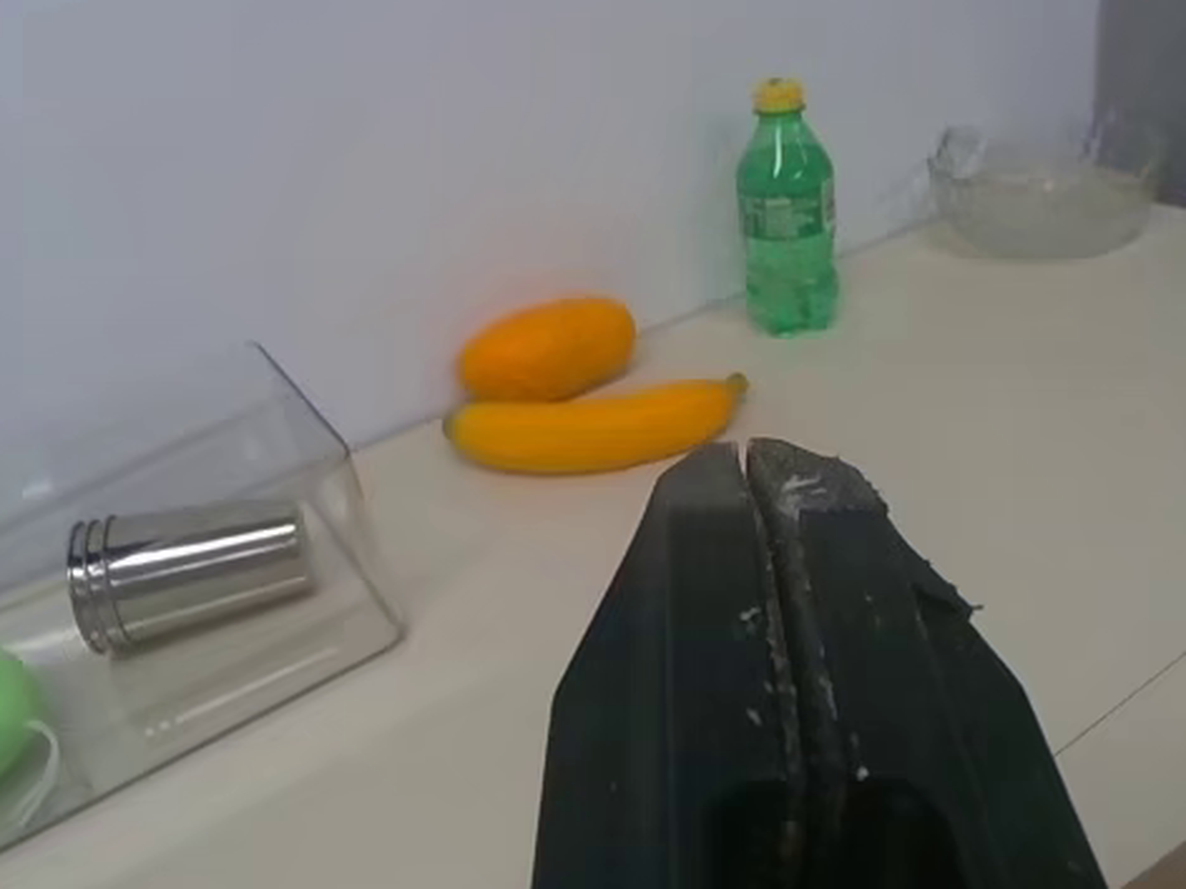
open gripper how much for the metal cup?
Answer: Probably around 5.4 cm.
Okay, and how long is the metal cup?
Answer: Best guess, 10.3 cm.
